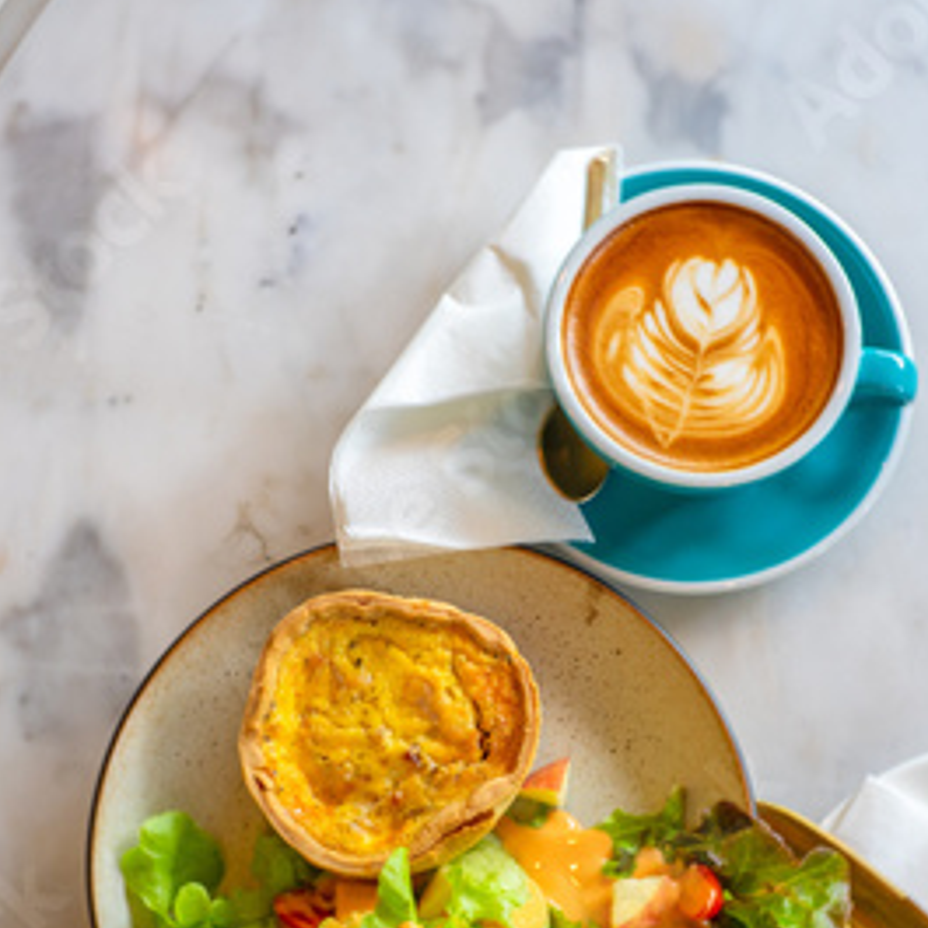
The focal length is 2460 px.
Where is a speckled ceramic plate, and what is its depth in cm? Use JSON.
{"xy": [520, 593], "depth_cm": 83.2}
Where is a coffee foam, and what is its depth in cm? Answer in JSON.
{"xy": [702, 337], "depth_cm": 82.6}
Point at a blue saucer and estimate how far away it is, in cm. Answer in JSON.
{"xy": [775, 502], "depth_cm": 84.7}
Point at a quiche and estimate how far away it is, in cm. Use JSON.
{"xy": [386, 730], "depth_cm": 81.4}
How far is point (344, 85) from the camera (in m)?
0.865
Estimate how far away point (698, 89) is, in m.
0.873
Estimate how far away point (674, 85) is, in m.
0.873
